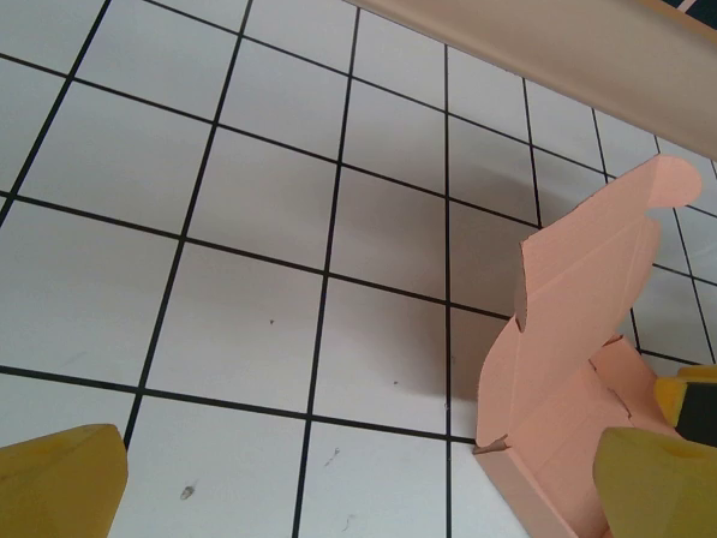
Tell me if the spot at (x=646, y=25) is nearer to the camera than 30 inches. Yes.
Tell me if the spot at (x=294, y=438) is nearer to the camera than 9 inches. No.
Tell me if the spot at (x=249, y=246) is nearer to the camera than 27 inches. Yes.
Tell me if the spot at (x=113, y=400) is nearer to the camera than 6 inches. No.
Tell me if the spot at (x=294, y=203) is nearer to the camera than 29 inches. Yes.
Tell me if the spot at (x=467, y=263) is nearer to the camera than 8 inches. No.
